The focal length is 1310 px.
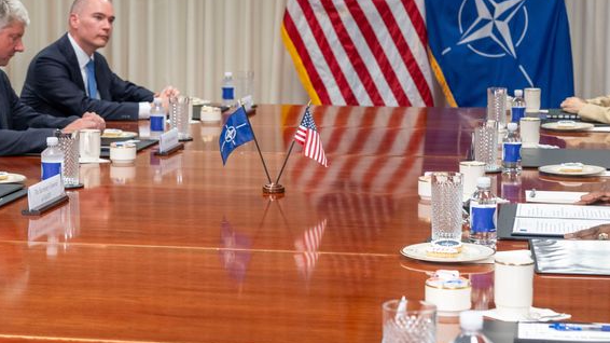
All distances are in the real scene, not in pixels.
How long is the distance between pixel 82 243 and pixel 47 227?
250mm

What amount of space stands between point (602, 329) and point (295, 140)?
2.09 metres

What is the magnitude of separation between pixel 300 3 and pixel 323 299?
230 inches

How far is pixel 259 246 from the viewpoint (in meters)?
3.17

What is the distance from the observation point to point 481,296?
2.56 metres

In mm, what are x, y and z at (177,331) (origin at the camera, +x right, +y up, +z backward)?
(-230, -288, -2347)

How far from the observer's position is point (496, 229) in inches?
127

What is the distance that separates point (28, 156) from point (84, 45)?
73.2 inches

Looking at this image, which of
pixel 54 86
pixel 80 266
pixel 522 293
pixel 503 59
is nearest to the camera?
pixel 522 293

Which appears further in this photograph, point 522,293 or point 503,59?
point 503,59

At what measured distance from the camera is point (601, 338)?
220 cm

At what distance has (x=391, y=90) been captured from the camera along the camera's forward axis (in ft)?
27.5

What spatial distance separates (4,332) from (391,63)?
6.20m

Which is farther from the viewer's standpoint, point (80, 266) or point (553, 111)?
point (553, 111)

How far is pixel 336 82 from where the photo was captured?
8.36 m

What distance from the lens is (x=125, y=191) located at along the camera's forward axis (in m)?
4.01

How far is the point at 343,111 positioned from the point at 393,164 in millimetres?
2251

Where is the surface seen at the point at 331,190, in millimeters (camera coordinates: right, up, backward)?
(82, -59, -4093)

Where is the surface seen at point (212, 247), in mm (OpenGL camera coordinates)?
(-222, -183, -3149)

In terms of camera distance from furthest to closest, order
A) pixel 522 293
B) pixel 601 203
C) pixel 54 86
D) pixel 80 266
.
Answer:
pixel 54 86, pixel 601 203, pixel 80 266, pixel 522 293

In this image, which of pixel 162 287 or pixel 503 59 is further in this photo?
pixel 503 59

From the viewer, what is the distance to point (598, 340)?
2.18 m

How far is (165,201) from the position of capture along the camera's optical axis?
3.83 meters
